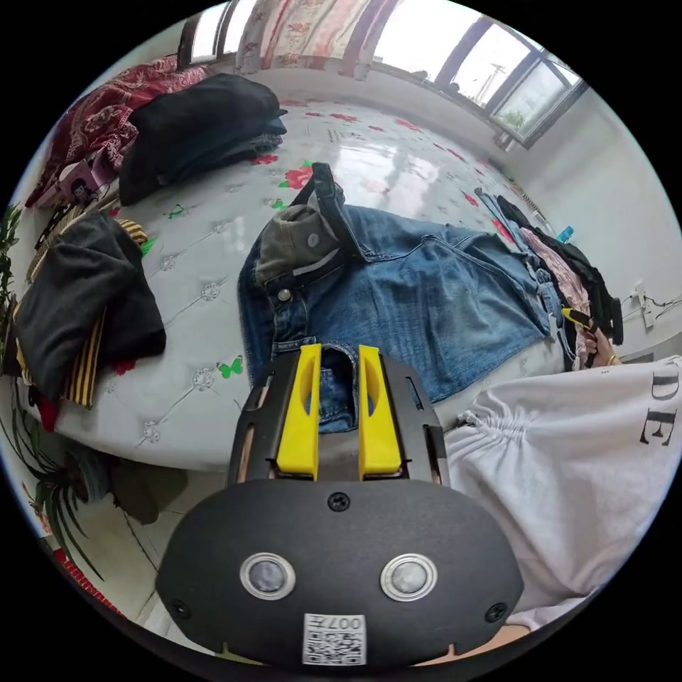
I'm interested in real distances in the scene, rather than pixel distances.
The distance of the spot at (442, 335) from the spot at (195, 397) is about 15.6 inches.
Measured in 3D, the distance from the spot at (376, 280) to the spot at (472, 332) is 9.1 inches.
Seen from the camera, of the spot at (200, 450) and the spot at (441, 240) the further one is the spot at (441, 240).
